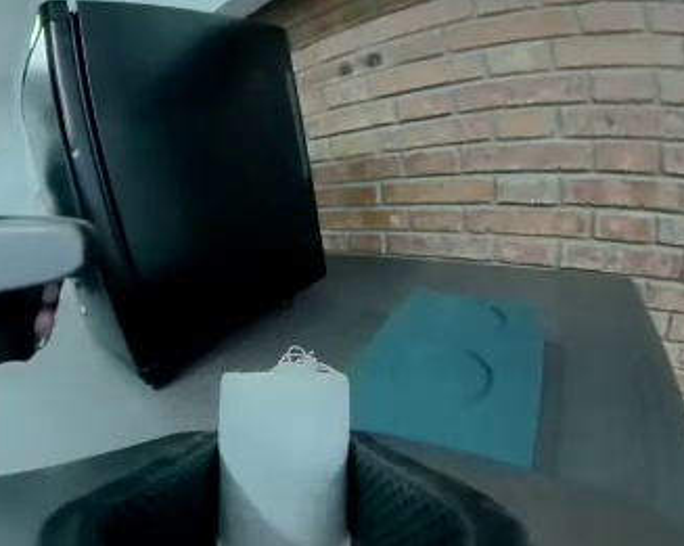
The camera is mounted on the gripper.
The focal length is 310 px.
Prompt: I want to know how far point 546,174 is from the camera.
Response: Depth: 520 mm.

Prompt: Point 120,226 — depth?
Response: Approximately 295 mm.

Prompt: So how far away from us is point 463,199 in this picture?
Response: Somewhere near 620 mm.

